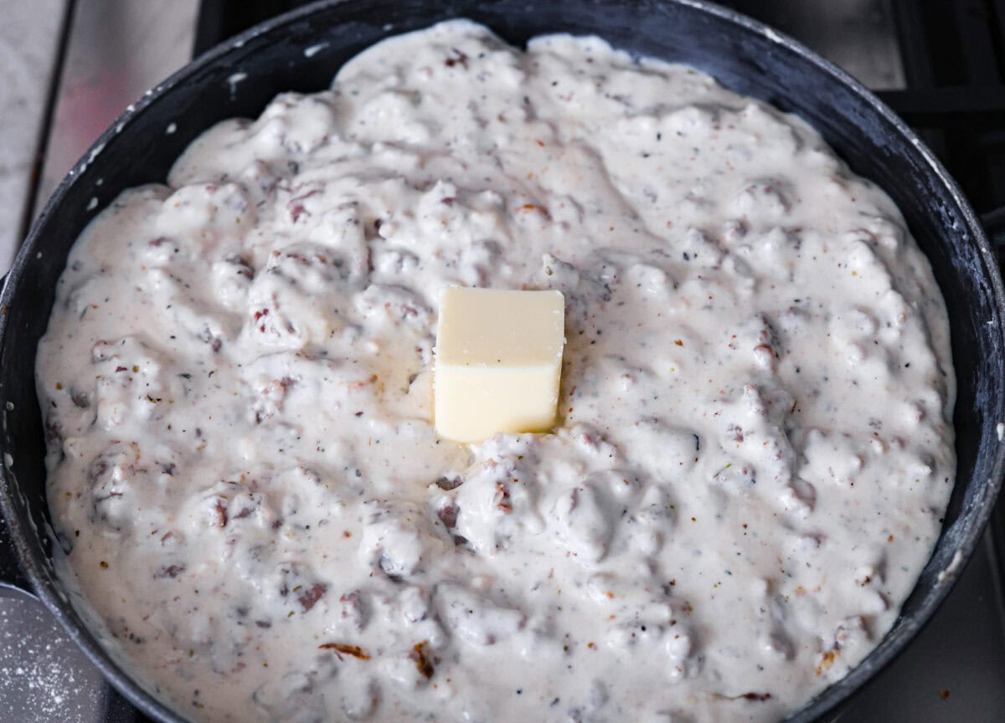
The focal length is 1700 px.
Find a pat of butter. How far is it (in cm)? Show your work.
Position in the image: (497, 362)
Edges: (471, 441), (519, 292)
Apparent size = sqrt((519 - 471)^2 + (441 - 292)^2) = 157 px
Actual size ≈ 3.9 cm
Distance = focal length * actual size / apparent size = 1700 * 3.9 / 157 = 42.2 cm
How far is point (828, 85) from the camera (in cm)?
48.3
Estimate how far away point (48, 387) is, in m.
0.449
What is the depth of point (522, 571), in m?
0.420
